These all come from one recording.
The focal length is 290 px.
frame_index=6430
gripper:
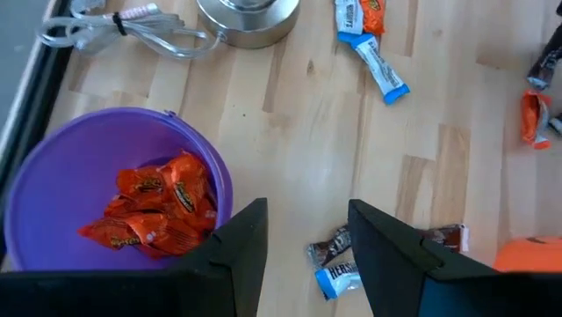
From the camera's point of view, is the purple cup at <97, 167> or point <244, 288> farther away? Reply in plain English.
the purple cup at <97, 167>

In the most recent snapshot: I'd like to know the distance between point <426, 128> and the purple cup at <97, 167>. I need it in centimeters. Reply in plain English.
approx 36.2 centimetres

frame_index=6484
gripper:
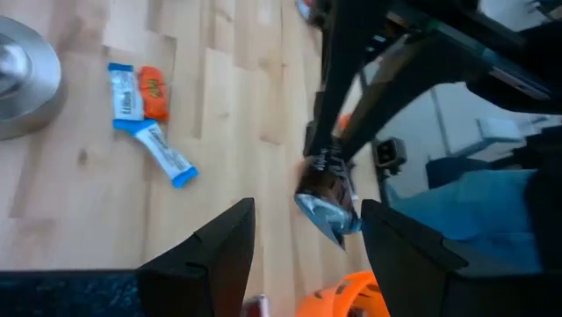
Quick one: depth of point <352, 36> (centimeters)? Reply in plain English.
It's about 11.7 centimetres away.

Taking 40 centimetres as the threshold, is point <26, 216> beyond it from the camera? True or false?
false

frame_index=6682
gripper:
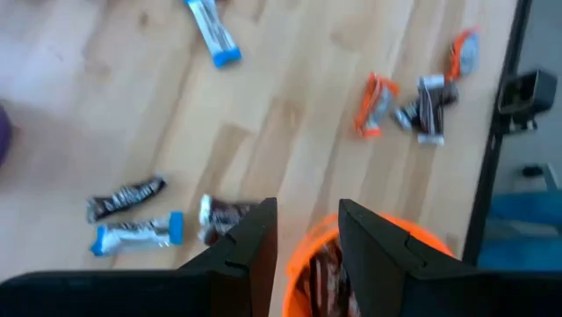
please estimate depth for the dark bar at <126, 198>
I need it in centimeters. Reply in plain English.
Looks like 28.9 centimetres.

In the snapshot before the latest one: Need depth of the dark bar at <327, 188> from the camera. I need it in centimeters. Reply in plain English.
Its depth is about 10.8 centimetres.

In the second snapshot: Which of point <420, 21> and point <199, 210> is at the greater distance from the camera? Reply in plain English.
Point <199, 210> is more distant.

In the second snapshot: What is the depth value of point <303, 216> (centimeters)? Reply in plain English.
The camera is 42.0 centimetres from point <303, 216>.

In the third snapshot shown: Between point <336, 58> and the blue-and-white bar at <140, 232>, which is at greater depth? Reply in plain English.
Point <336, 58> is the more distant one.

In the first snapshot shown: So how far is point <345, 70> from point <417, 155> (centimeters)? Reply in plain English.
They're about 13.6 centimetres apart.

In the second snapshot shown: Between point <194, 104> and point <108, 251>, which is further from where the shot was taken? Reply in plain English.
It's point <194, 104>.

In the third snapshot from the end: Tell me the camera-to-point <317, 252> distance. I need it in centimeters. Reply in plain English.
Its depth is about 30.3 centimetres.

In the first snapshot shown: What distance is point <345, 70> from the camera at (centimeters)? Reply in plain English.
I'd say 35.3 centimetres.

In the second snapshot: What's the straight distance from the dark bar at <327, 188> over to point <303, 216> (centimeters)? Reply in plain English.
Roughly 32.0 centimetres.

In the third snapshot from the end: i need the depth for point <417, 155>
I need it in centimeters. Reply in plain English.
34.5 centimetres.

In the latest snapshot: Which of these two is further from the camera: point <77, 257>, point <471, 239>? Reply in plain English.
I'd go with point <471, 239>.

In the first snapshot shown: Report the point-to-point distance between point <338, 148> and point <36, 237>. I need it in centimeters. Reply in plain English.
About 28.7 centimetres apart.

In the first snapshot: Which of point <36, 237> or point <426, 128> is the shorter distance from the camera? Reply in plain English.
Point <36, 237> is the nearer one.

